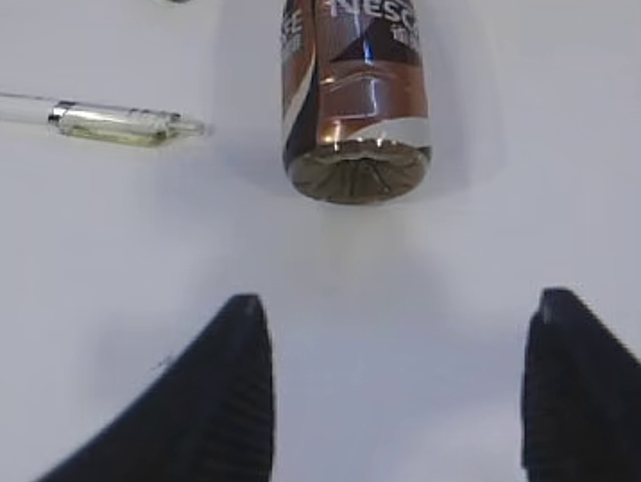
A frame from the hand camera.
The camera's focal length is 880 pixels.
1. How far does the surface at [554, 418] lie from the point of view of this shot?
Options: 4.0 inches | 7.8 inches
4.0 inches
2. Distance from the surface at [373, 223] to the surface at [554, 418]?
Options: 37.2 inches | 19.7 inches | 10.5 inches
10.5 inches
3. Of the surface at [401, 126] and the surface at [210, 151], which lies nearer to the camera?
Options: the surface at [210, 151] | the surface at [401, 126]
the surface at [401, 126]
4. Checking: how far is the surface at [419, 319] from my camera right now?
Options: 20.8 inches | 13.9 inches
13.9 inches
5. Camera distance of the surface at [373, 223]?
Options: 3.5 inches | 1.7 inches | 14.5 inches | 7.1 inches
14.5 inches
